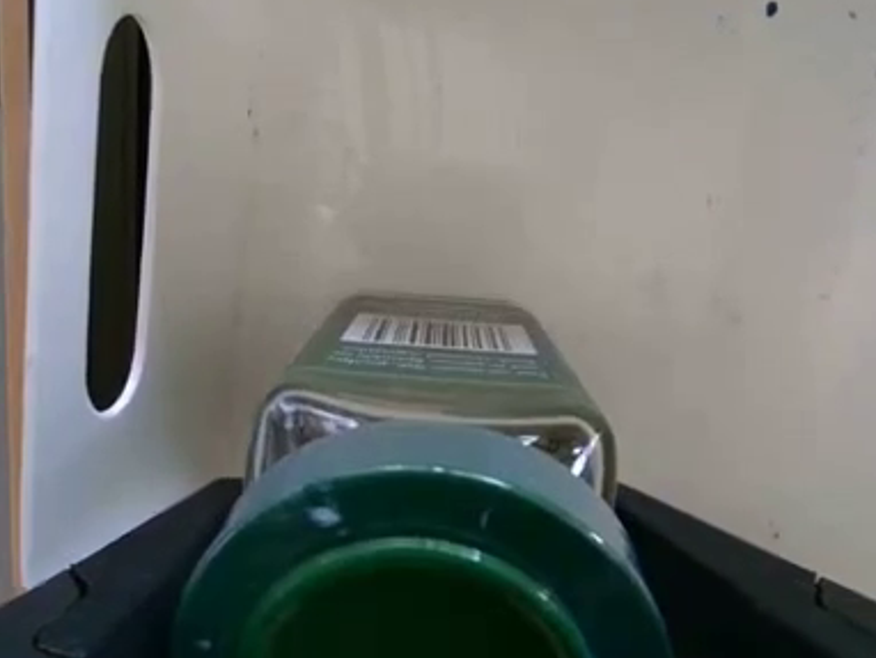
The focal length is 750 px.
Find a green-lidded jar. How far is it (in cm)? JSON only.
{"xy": [423, 649], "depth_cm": 6.2}
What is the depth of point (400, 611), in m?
0.062
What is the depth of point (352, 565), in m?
0.061
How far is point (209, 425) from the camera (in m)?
0.164
